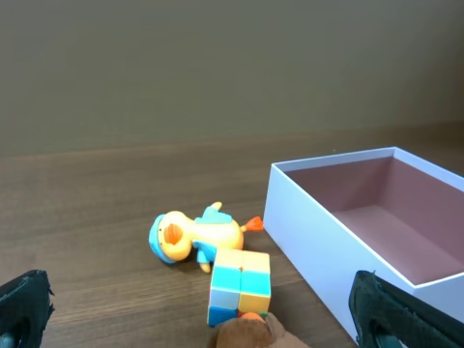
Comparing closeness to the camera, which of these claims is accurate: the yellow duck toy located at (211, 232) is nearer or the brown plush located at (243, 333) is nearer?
the brown plush is nearer
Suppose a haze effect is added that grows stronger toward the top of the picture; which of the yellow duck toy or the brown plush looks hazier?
the yellow duck toy
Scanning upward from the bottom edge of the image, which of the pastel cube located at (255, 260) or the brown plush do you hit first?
the brown plush
